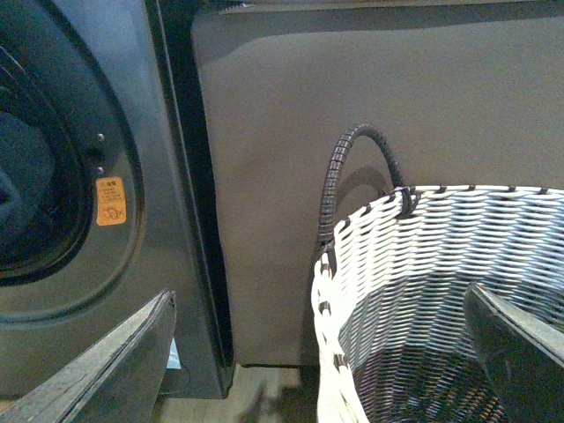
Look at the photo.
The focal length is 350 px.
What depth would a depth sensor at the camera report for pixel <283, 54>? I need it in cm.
32.4
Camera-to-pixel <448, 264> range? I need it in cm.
42.1
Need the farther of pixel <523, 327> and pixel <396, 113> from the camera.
pixel <396, 113>
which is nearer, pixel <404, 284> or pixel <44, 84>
pixel <44, 84>
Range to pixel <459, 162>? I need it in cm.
36.9
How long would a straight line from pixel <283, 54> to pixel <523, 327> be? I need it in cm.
30.6
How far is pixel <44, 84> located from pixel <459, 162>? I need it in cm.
42.5
